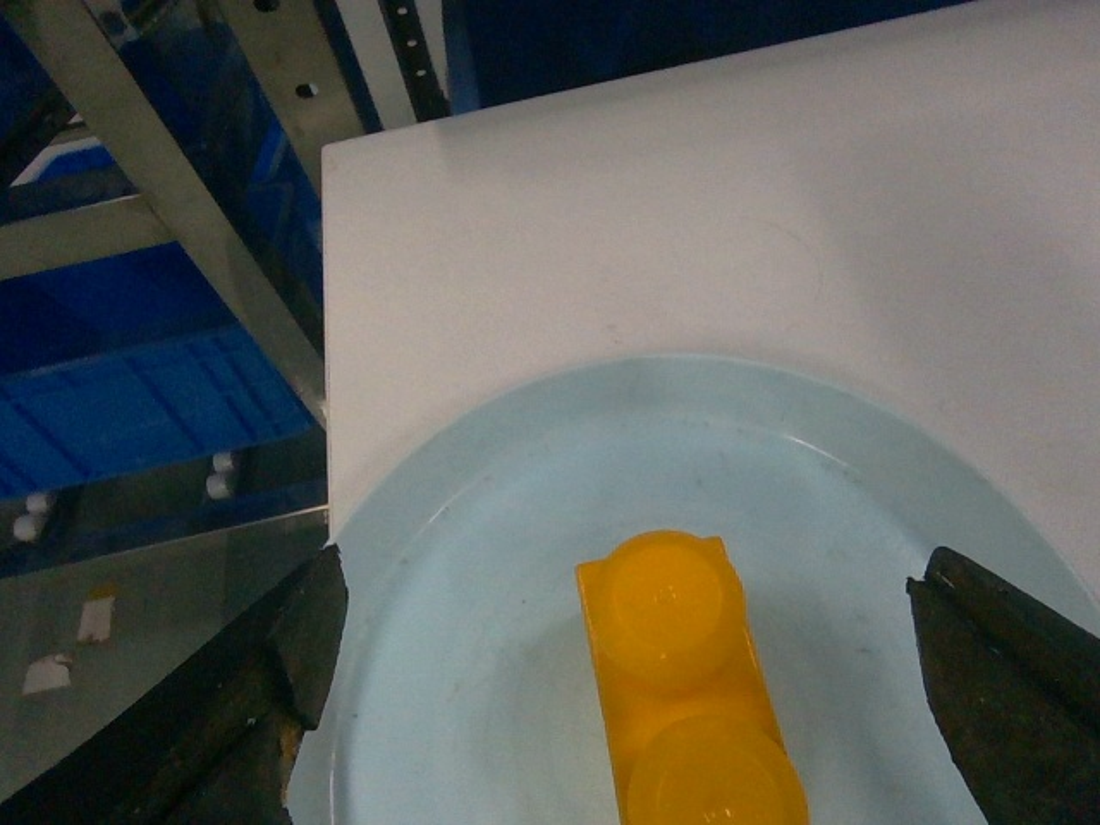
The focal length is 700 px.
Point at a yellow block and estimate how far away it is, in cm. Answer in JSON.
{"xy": [690, 717], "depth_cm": 11.2}
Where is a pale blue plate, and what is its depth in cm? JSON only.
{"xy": [464, 712], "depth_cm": 16.5}
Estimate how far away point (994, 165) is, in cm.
24.8
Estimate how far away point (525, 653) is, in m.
0.17
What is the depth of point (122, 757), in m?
0.07
